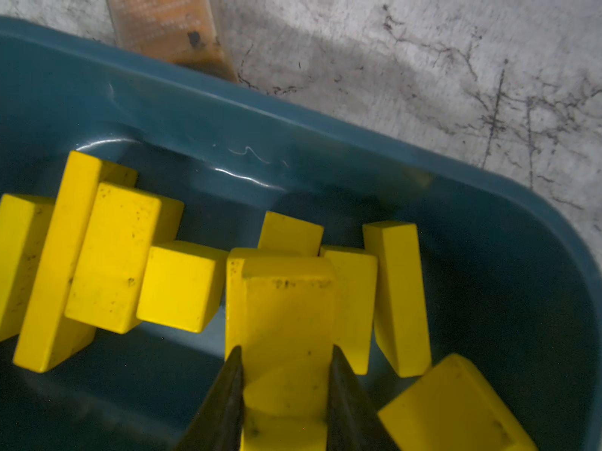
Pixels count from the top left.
Operator: Which word, right or left, makes 'the yellow bar @ x=450, y=414 is not to the ___ of the gripper' false from the camera's view?
Robot: right
Operator: Which direction, left or right in the image, do you nudge the long yellow block @ x=134, y=217 to move it farther from the yellow bar @ x=450, y=414?
Robot: left
